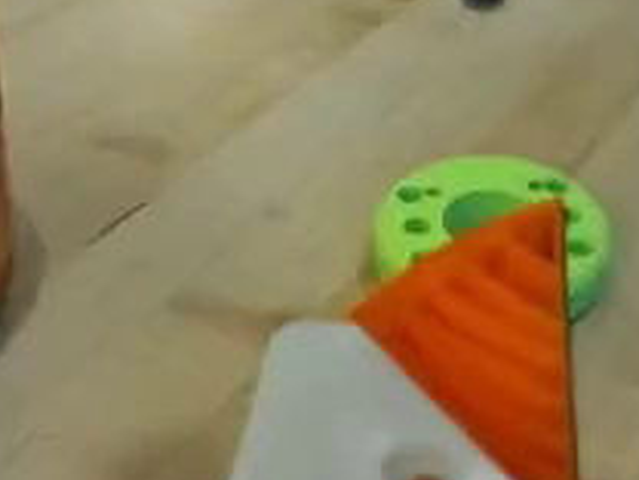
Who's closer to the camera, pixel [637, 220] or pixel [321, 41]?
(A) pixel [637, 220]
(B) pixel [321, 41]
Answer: (A)
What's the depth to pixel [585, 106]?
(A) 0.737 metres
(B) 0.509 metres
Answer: (B)
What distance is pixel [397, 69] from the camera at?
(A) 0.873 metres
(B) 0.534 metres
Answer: (B)
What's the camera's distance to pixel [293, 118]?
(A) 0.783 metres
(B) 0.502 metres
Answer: (B)
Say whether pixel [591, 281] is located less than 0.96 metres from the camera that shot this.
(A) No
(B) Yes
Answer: (B)
